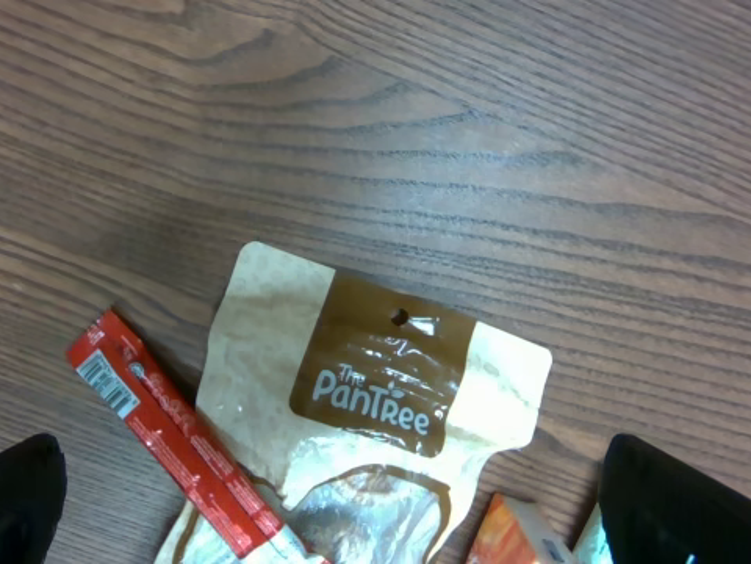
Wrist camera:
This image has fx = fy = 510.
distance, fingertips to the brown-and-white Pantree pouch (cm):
13
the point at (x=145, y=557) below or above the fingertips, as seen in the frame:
below
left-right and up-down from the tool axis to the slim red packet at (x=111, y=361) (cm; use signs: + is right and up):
-10, -6
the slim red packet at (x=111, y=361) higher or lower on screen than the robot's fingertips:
higher
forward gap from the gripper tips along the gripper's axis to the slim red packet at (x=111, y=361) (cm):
12
